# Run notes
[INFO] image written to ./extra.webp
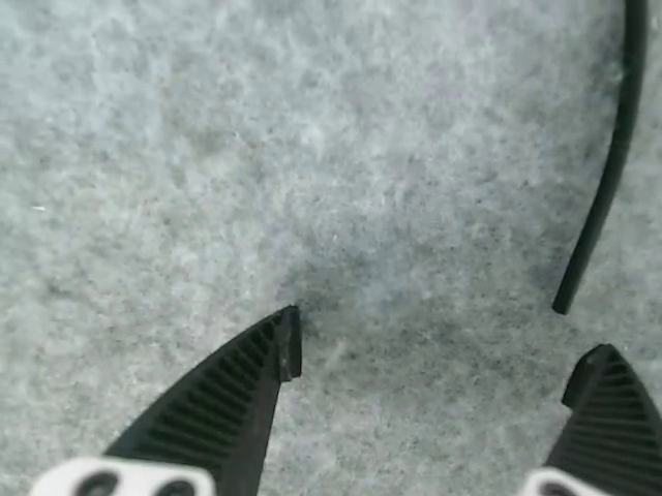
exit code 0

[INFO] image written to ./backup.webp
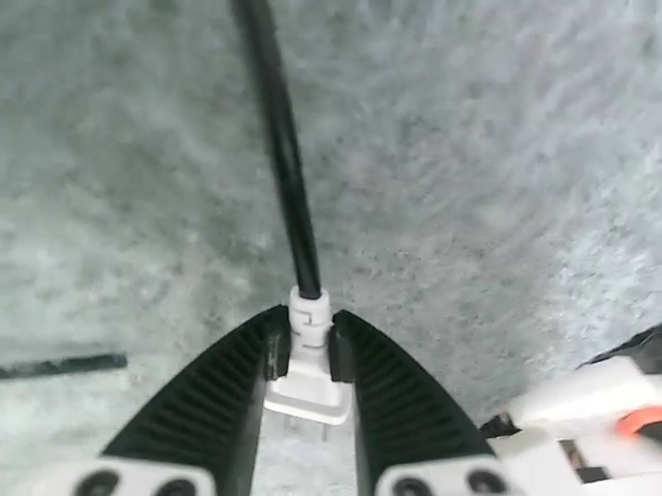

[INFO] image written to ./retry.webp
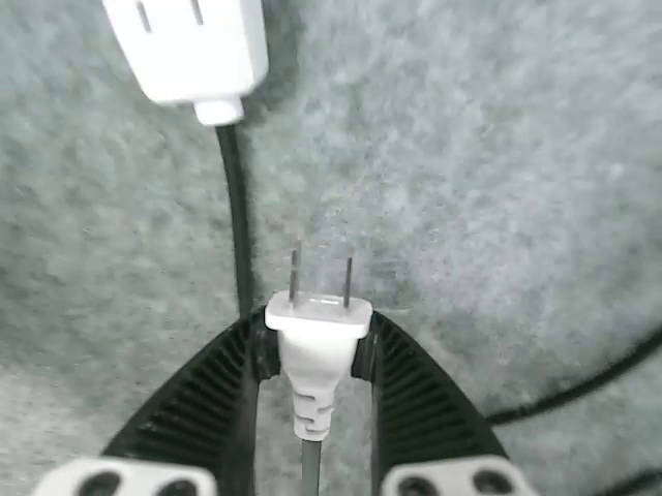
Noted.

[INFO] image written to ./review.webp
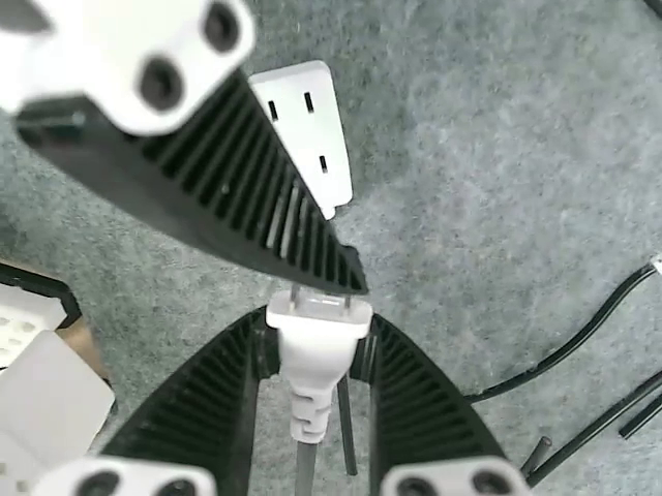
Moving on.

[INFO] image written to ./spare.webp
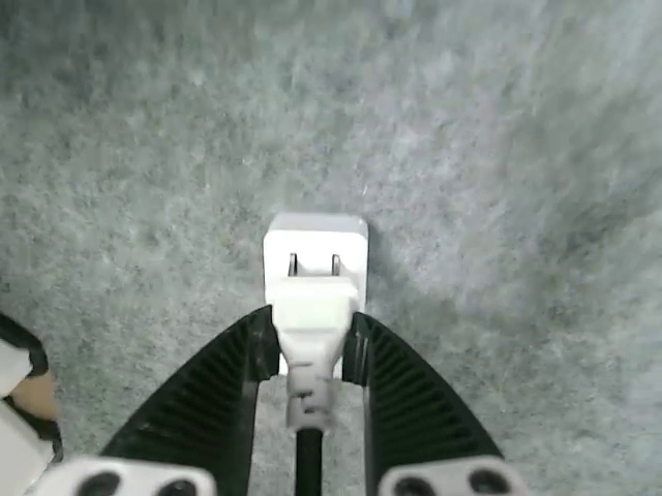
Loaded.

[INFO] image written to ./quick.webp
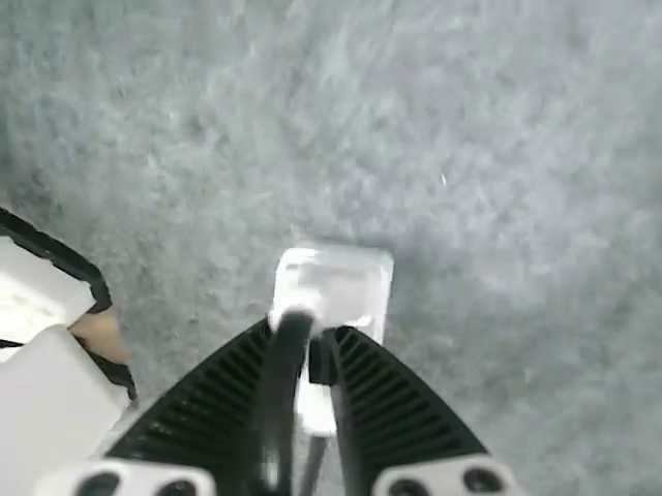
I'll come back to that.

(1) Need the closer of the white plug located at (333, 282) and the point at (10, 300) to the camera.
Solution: the white plug located at (333, 282)
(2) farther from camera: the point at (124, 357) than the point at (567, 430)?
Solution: yep
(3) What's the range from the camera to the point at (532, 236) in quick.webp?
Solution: approx. 12.5 cm
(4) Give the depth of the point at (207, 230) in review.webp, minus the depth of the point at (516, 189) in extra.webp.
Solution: -5.2 cm
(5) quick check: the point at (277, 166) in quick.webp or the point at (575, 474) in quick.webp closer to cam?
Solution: the point at (277, 166) in quick.webp
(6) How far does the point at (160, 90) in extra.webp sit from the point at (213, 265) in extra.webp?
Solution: approx. 4.3 cm
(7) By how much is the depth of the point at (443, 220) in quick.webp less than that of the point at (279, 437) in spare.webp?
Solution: 6.8 cm
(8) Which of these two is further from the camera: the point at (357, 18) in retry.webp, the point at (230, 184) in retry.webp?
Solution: the point at (230, 184) in retry.webp
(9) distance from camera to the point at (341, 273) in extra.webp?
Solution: approx. 12.1 cm
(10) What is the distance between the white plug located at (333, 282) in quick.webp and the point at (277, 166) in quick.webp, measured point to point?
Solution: approx. 3.6 cm
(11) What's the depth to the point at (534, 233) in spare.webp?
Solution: approx. 13.9 cm
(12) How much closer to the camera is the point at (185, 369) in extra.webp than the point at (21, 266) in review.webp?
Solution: 7.1 cm
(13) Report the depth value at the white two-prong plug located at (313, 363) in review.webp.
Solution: approx. 11.9 cm
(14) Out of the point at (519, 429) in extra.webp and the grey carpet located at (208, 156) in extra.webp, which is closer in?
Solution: the grey carpet located at (208, 156) in extra.webp
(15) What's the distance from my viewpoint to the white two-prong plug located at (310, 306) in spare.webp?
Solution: approx. 12.4 cm
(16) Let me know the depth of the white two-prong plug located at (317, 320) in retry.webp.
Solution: approx. 11.6 cm
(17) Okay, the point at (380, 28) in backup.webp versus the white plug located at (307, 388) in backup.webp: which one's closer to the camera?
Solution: the point at (380, 28) in backup.webp
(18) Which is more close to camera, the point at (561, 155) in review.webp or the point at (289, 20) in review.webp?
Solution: the point at (289, 20) in review.webp
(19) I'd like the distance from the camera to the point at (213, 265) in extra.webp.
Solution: approx. 11.9 cm
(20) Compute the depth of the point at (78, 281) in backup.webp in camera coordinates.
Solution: approx. 12.2 cm
